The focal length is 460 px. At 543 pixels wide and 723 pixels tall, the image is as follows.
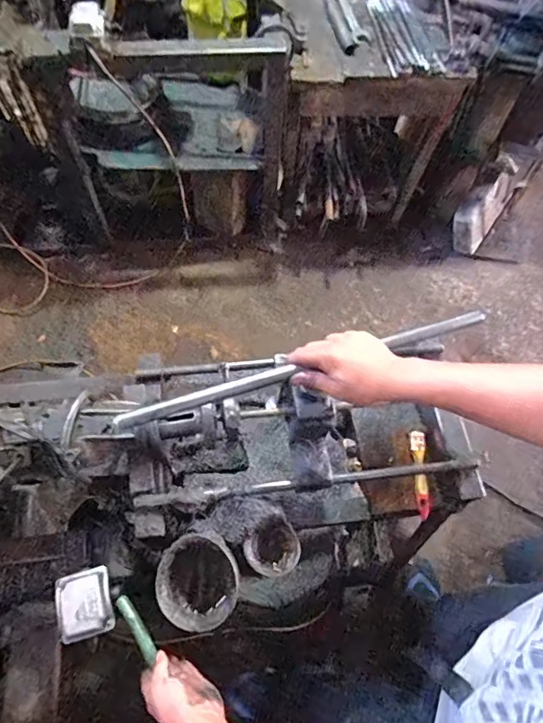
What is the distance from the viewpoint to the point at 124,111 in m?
1.369

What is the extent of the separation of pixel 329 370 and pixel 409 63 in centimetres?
110.7

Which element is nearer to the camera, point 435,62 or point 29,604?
point 29,604

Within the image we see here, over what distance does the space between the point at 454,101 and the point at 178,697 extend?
1570mm

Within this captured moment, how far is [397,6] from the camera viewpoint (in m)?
1.405

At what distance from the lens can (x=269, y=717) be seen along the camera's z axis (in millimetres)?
1049

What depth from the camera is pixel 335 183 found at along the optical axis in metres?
1.578

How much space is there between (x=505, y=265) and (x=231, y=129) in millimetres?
1137

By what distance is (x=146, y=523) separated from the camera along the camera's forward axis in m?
0.653

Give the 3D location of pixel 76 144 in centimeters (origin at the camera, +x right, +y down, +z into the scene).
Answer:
(-57.2, -63.5, 137.9)

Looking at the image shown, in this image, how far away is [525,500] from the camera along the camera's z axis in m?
1.406

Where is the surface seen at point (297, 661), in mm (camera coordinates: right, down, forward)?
(64, 757, 1127)

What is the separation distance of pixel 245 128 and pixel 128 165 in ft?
1.319

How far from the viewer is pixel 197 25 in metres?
1.567

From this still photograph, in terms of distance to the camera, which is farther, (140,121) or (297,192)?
(297,192)

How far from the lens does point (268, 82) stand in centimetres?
128.8

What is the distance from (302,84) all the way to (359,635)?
147.7 centimetres

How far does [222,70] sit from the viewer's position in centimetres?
166.3

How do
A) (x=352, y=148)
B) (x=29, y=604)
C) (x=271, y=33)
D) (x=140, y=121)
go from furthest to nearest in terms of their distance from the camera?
1. (x=352, y=148)
2. (x=140, y=121)
3. (x=271, y=33)
4. (x=29, y=604)

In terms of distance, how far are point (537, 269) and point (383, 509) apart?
1459 millimetres

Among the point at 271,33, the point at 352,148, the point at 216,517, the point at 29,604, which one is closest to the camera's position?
the point at 216,517

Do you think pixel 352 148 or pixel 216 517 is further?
pixel 352 148

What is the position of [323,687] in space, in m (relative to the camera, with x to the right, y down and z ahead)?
(0.128, 0.799, 1.094)
